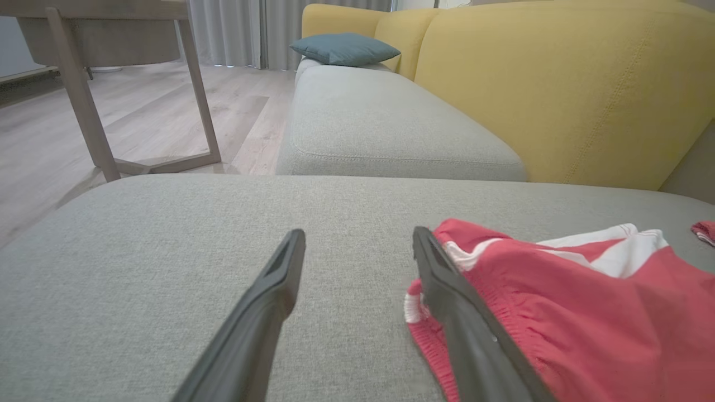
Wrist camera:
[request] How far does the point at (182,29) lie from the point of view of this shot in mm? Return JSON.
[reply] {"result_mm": 860}
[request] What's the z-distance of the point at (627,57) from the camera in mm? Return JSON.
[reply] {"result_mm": 463}
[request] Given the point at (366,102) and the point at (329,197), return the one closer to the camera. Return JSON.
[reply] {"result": "point at (329,197)"}
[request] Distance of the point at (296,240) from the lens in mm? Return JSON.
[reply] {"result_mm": 95}
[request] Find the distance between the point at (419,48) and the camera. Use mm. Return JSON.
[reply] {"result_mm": 1414}
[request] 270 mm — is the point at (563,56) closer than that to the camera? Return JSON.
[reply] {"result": false}
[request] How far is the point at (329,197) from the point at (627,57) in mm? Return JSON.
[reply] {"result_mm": 600}
